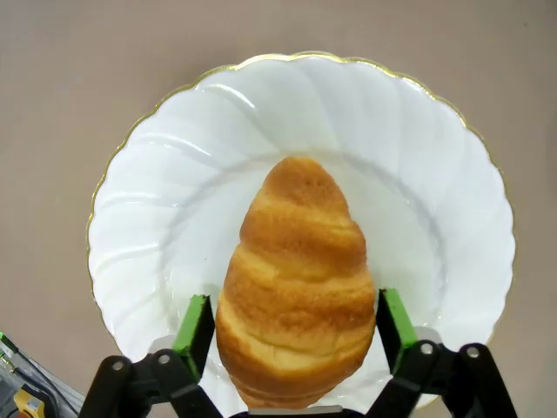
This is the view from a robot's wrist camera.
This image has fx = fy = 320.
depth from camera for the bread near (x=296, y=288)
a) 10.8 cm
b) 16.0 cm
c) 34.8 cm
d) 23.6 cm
a
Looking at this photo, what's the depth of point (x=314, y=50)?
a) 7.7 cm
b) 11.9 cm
b
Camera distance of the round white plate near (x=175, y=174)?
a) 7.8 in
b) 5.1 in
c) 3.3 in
b
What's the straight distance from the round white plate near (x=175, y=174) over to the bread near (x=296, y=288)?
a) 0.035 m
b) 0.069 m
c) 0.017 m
b
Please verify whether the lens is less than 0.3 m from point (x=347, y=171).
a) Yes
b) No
a
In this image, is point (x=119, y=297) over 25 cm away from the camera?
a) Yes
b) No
b
